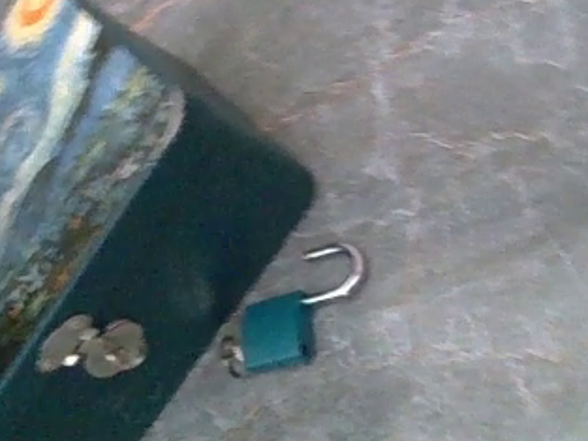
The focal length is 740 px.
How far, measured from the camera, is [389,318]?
242mm

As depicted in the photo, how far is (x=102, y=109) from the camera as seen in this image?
0.240 metres

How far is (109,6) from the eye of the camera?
15.51 inches

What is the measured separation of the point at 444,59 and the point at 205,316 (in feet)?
0.414

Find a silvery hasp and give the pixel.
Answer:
[91, 348]

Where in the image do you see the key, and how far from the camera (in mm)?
(232,355), 272 mm

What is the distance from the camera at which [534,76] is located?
23.4 centimetres

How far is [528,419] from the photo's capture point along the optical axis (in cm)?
20.6

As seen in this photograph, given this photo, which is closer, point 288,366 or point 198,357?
point 288,366

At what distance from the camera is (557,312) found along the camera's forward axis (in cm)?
20.9

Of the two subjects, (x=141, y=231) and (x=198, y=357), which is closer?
(x=141, y=231)

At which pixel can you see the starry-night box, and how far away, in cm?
(38, 188), 24.9 cm

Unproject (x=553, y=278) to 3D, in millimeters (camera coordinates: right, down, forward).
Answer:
(76, 17, 213)

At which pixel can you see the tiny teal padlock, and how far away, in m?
(277, 331), 0.255 m

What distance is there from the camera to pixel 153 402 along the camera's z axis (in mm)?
282

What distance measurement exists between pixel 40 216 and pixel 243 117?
0.090m

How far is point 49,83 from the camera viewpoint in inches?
10.35

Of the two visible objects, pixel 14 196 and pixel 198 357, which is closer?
pixel 14 196

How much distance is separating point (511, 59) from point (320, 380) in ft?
0.413

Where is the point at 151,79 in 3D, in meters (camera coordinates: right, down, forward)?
(-0.044, -0.044, 0.229)

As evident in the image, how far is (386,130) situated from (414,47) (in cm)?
3.3
